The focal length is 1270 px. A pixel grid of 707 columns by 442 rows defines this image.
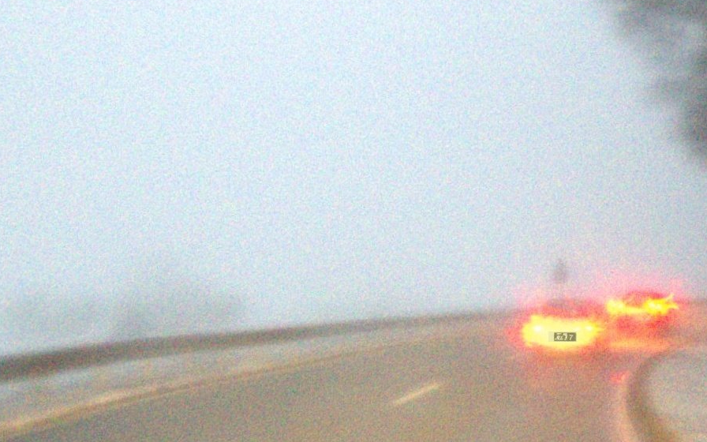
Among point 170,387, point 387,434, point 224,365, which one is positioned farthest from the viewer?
point 224,365

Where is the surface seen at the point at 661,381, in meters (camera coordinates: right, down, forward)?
(5.44, 2.70, 22.08)

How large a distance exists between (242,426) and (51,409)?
2.89 metres

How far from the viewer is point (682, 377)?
939 inches

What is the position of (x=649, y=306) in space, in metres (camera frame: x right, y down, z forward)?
(9.76, 2.69, 41.47)

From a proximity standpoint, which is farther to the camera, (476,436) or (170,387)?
(170,387)

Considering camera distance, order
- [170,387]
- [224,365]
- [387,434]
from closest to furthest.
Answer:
[387,434] → [170,387] → [224,365]

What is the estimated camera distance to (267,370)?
24161 millimetres

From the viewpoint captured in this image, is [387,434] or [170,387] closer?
[387,434]

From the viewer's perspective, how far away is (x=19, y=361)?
50.0 ft

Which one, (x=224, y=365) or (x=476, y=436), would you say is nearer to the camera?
(x=476, y=436)

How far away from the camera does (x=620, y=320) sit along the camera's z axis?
41.7 metres

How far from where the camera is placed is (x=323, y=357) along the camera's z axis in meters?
28.6

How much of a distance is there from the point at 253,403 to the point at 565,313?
1358cm

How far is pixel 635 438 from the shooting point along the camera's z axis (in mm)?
13874

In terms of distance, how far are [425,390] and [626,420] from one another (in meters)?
4.93

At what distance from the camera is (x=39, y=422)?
14.6 metres

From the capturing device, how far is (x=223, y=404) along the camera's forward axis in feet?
56.6

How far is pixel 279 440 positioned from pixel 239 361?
11.4m

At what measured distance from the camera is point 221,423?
14.8 metres

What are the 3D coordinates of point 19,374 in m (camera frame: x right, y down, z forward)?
(-3.85, 1.71, 15.08)

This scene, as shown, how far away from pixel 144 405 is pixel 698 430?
725 cm

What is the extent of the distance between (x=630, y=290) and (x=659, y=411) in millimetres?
25415
